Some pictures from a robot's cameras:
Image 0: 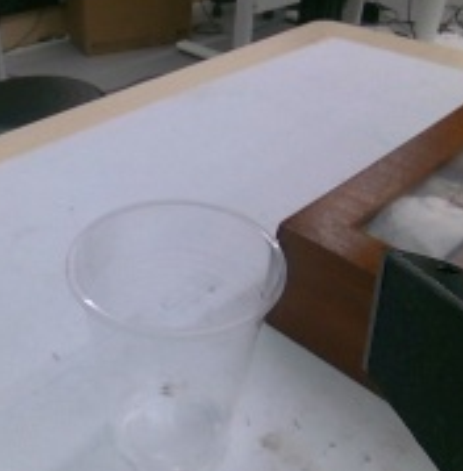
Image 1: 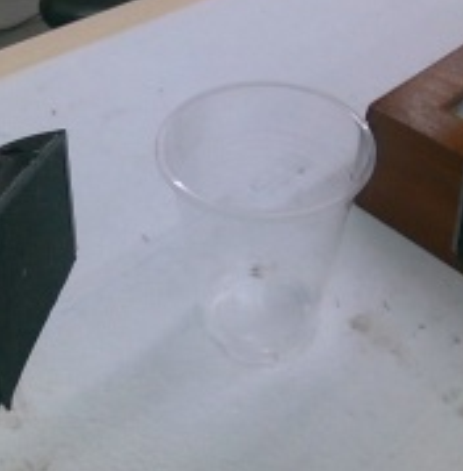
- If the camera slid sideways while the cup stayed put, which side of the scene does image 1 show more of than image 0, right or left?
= left
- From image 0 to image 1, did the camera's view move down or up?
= down
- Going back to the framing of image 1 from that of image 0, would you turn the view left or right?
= left
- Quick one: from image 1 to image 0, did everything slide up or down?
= down
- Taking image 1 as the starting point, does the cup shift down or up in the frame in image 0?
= down
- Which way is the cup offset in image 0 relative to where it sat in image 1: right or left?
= left
